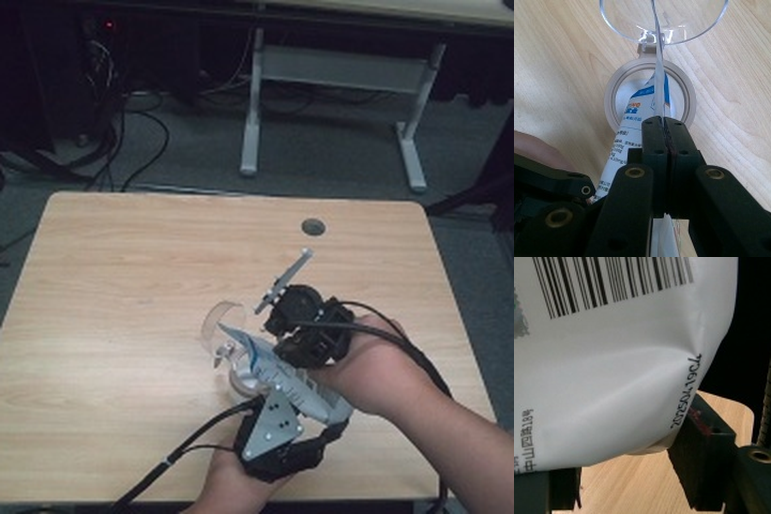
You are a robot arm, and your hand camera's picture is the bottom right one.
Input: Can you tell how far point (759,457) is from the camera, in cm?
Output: 7.6 centimetres
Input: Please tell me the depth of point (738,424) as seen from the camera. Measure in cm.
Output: 34.7 centimetres
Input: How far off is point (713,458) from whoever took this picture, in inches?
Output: 3.0 inches
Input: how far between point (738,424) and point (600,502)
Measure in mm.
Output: 198 millimetres
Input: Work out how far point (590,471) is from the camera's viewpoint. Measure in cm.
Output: 24.4 centimetres
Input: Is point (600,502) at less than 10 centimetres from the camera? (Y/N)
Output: N
